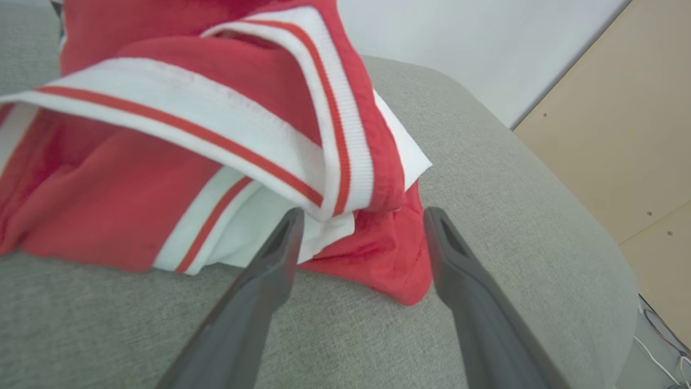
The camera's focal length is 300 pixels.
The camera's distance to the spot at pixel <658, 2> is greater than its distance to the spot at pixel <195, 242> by 0.602 m.
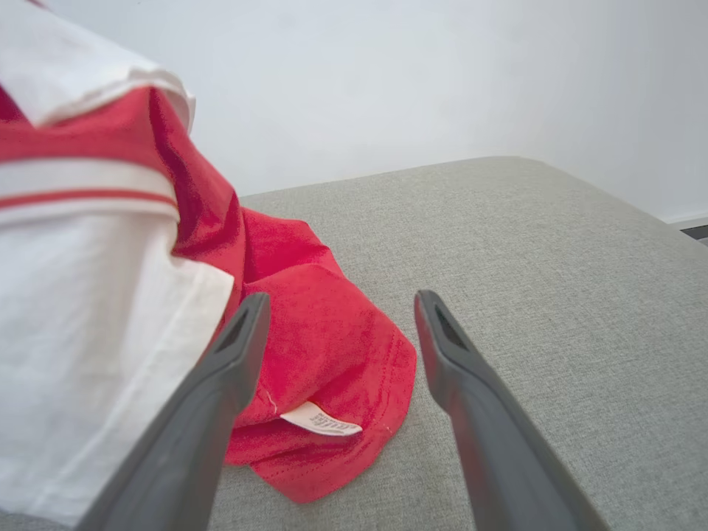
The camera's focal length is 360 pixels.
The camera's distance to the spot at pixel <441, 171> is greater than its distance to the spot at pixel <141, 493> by 0.417 m.
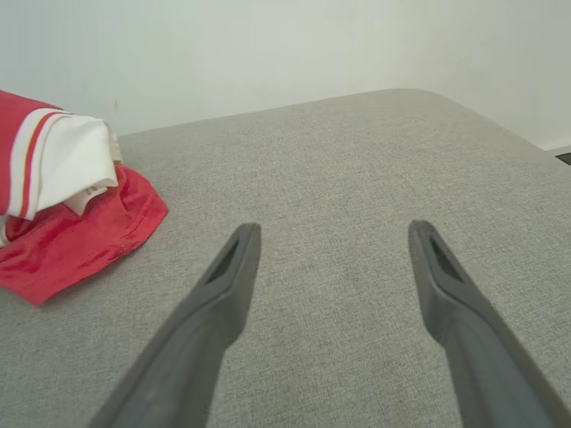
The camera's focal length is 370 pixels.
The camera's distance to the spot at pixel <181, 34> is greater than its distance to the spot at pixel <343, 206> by 0.327 m.
